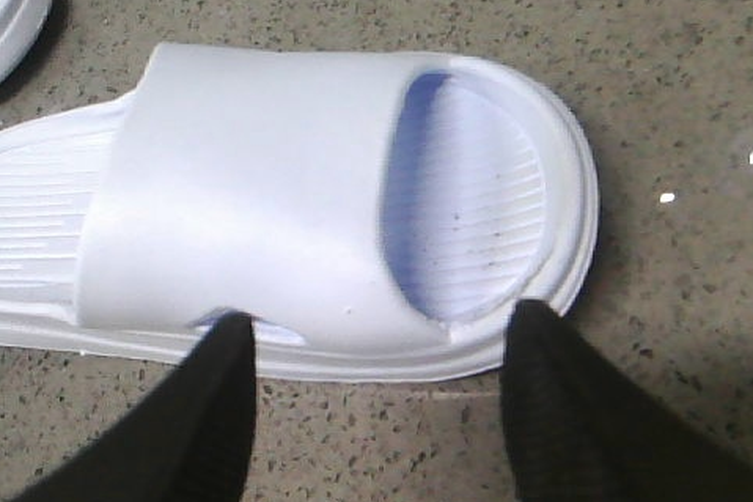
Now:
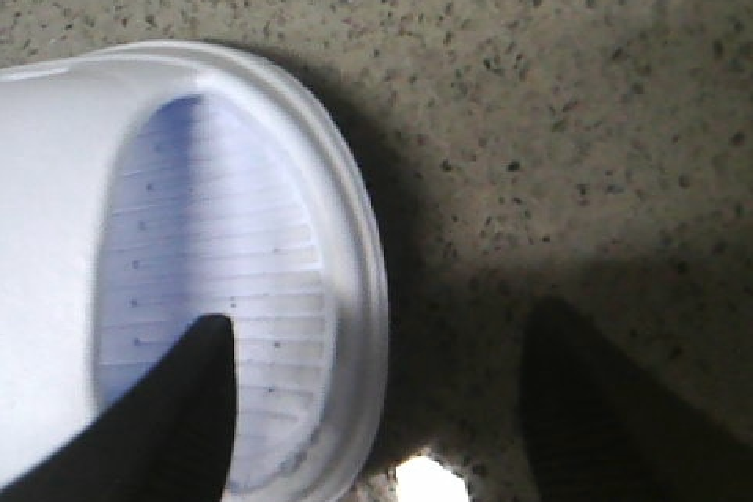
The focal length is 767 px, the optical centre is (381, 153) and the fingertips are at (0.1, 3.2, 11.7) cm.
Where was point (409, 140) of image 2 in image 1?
[594, 128]
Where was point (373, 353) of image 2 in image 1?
[586, 221]
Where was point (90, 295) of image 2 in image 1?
[378, 192]
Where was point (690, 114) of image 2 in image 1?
out of view
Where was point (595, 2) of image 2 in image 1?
[741, 42]
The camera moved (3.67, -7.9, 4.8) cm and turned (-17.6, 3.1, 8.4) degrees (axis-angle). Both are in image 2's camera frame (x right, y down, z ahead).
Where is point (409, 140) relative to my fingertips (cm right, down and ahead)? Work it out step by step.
Same point in image 1: (594, 128)
Lens distortion: small
With the camera's turn undone = (594, 128) rotated by (17.6, -3.1, -8.4) degrees = (538, -146)
Disparity in y = -146 − 140 = -286 px
Pixels from centre = -146 − 153 = -299 px
Depth = (focal length × move down − pixels from centre × move ahead) / disparity = (767 × (-7.9) − (-299) × 4.8) / (-286) = (-6059.3 − (-1435.2)) / (-286) = -4624.1 / (-286) = 16.2 cm
Right of the camera = (x − centre x) × depth / focal length = (409 − 381) × 16.2 / 767 = 0.6 cm
Down from the camera = (y − centre y) × depth / focal length = (140 − 153) × 16.2 / 767 = -0.3 cm
From the fingertips = (right, down, depth) − fingertips = (0.6, -0.3, 16.2) − (0.1, 3.2, 11.7) = (0.5, -3.5, 4.5) cm
Between the fingers? no
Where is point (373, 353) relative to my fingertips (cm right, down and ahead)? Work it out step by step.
Same point in image 1: (586, 221)
Lens distortion: small
With the camera's turn undone = (586, 221) rotated by (17.6, -3.1, -8.4) degrees = (537, -45)
Disparity in y = -45 − 353 = -398 px
Pixels from centre = -45 − 153 = -198 px
Depth = (focal length × move down − pixels from centre × move ahead) / disparity = (767 × (-7.9) − (-198) × 4.8) / (-398) = (-6059.3 − (-950.4)) / (-398) = -5108.9 / (-398) = 12.8 cm
Right of the camera = (x − centre x) × depth / focal length = (373 − 381) × 12.8 / 767 = -0.1 cm
Down from the camera = (y − centre y) × depth / focal length = (353 − 153) × 12.8 / 767 = 3.3 cm
From the fingertips = (right, down, depth) − fingertips = (-0.1, 3.3, 12.8) − (0.1, 3.2, 11.7) = (-0.2, 0.1, 1.1) cm
Between the fingers? maybe
